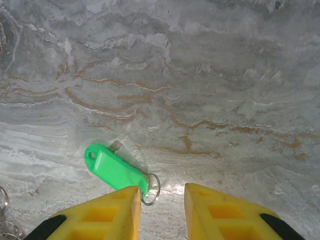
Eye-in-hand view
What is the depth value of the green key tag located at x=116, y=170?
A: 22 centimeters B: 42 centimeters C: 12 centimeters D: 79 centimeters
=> C
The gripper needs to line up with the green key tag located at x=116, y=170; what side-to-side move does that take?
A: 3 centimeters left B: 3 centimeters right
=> A
